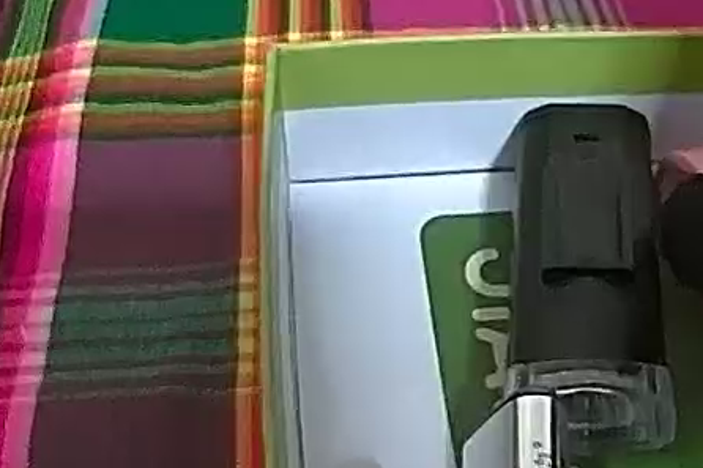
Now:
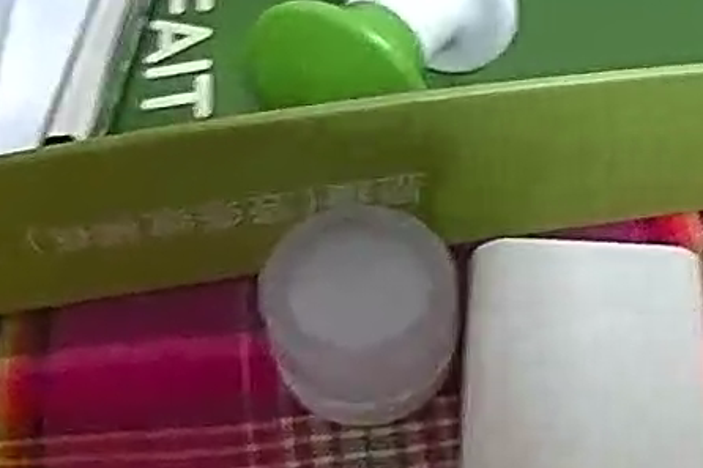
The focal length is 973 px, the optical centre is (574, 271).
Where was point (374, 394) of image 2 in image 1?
out of view
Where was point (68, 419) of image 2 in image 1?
out of view
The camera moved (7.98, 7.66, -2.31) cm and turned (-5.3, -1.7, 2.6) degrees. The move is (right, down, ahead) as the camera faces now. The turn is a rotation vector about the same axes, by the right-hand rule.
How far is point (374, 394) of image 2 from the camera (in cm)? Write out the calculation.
In image 1: out of view, so can't triangulate
Estimated depth ≈ 12.8 cm
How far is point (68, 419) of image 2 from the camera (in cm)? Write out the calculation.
In image 1: out of view, so can't triangulate
Estimated depth ≈ 12.9 cm
